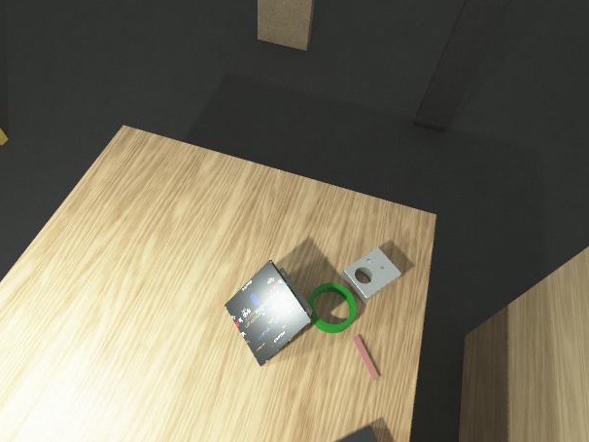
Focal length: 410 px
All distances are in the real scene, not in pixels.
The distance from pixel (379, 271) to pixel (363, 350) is 6.4 inches.
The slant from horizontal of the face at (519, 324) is 90°.
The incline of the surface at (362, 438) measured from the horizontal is 0°.
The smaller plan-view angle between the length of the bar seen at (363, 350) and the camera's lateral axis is 67°.
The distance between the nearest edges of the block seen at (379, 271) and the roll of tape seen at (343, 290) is 0.6 inches.
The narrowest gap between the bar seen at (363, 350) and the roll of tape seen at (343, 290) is 0.8 inches.
